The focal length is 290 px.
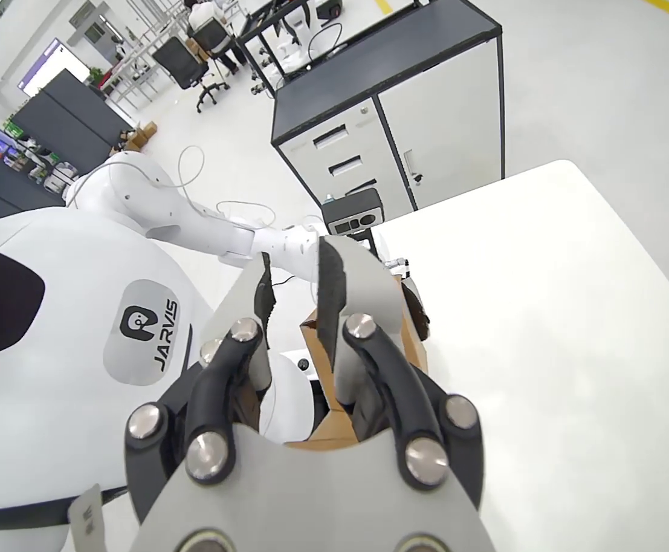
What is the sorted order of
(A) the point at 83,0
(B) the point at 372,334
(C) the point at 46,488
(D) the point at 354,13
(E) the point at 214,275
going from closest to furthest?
(B) the point at 372,334 < (C) the point at 46,488 < (E) the point at 214,275 < (D) the point at 354,13 < (A) the point at 83,0

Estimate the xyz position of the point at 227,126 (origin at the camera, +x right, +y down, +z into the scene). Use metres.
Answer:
(-1.262, -1.734, 3.232)

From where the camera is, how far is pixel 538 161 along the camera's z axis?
1510 millimetres

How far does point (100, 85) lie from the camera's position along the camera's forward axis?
411.0 centimetres

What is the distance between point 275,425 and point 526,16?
10.776ft

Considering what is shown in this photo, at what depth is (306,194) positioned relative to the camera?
2.124 metres

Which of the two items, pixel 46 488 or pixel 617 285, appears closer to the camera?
pixel 46 488

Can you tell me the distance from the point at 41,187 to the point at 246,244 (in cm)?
462.8

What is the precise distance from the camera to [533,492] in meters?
0.485

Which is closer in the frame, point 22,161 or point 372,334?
point 372,334

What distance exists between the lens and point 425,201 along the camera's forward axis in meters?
1.304

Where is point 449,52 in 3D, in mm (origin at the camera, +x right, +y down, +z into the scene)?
(330, -638, 779)

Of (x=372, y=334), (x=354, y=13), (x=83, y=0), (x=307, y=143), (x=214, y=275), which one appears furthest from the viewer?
(x=83, y=0)

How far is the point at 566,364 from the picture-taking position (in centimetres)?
54.4

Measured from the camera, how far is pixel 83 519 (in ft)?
0.690

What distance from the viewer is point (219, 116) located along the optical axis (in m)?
3.466

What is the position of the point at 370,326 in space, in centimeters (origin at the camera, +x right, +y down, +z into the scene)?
(1.0, 1.5, 8.6)

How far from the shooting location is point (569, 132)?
1.503m

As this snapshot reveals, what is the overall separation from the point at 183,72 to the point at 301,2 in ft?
10.543

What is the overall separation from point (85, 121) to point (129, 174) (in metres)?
4.199

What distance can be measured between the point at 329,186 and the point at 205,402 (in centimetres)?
117.7

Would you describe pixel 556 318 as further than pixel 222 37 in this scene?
No

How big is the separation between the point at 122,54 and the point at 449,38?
243.21 inches
